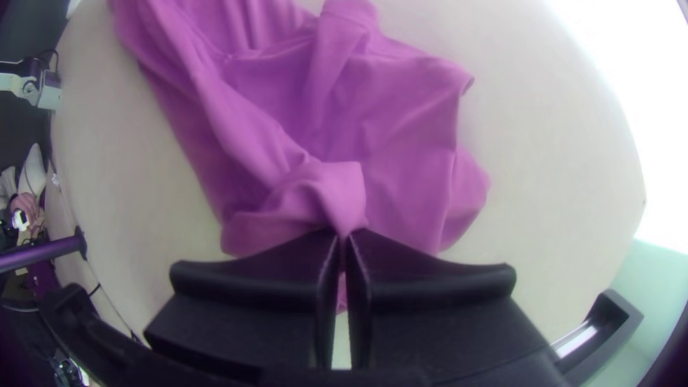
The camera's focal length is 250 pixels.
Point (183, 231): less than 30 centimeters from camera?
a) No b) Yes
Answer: b
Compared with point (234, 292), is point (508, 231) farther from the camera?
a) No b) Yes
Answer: b
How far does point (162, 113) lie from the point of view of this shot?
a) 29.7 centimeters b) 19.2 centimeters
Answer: b
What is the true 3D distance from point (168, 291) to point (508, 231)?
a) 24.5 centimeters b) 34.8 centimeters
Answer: b
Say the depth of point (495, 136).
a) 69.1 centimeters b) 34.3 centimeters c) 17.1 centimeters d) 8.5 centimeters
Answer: c
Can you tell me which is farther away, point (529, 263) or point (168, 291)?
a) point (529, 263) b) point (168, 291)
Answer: b
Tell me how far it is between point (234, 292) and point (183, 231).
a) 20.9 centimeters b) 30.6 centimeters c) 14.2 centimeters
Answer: a
